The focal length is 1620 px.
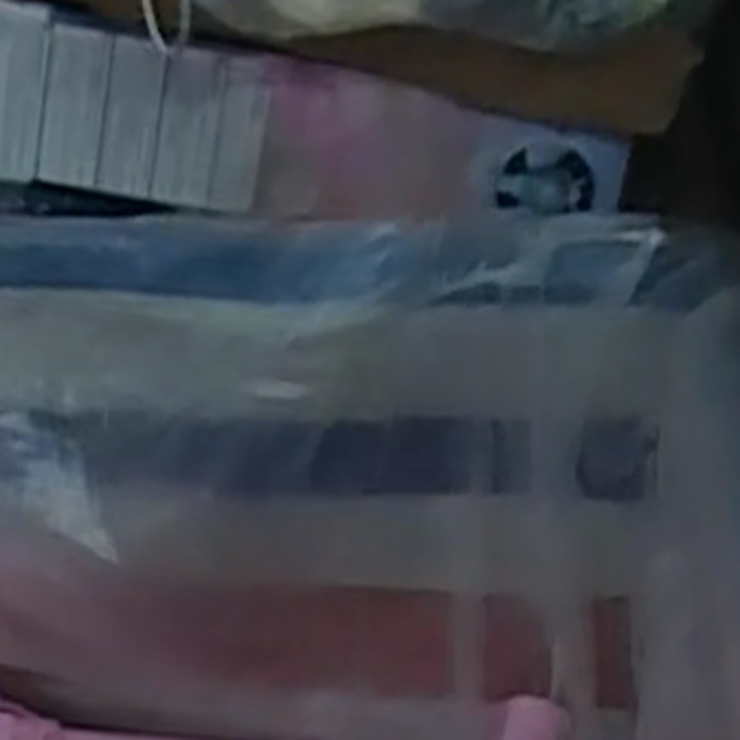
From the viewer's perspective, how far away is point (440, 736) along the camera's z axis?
0.900 metres

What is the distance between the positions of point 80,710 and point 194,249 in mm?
283

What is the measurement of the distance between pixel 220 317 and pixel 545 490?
7.45 inches

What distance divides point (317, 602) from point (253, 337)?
6.49 inches

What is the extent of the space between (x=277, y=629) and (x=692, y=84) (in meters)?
0.357

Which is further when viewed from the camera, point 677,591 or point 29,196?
point 29,196

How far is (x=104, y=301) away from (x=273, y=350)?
90 millimetres

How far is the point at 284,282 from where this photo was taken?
30.96 inches

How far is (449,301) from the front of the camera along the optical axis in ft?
2.555

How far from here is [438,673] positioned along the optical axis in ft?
2.911

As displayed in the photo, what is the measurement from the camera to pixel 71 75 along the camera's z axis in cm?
83.6

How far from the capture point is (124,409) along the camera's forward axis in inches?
32.62

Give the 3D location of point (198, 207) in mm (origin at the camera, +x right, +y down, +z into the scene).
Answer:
(-87, -82, 834)

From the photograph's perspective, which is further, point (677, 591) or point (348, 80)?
point (348, 80)

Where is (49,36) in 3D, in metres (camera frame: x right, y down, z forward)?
(-0.161, -0.167, 0.828)

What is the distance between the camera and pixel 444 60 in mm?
780

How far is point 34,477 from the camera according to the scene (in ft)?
2.605

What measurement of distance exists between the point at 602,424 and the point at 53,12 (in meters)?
0.342

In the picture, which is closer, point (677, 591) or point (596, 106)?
point (677, 591)

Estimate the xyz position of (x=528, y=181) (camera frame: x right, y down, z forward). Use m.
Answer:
(0.081, -0.097, 0.846)

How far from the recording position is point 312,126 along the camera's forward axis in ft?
2.727
